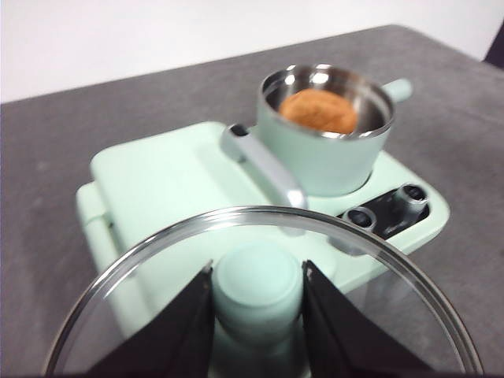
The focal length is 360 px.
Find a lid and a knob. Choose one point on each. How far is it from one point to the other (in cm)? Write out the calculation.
Lid: pixel (380, 281), depth: about 17.3 cm
Knob: pixel (410, 197), depth: about 40.1 cm
Difference across the image: about 11.7 cm
Depth difference = 40.1 - 17.3 = 22.8 cm
Straight-line distance = sqrt(difference across the image^2 + depth difference^2) = sqrt(11.7^2 + 22.8^2) = 25.6 cm
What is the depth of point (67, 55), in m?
0.610
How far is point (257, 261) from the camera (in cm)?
11.6
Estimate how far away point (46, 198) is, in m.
0.457
